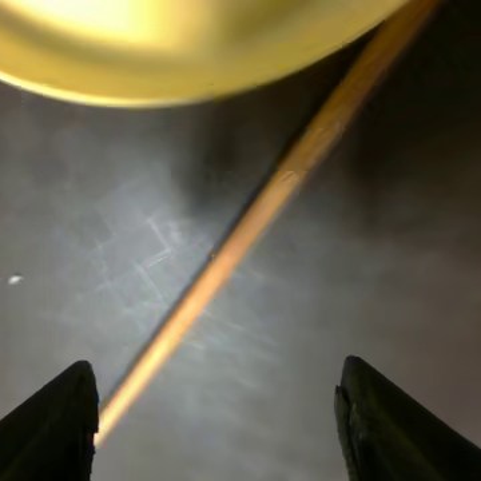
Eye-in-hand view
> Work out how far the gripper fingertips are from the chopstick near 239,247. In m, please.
Looks like 0.055 meters.
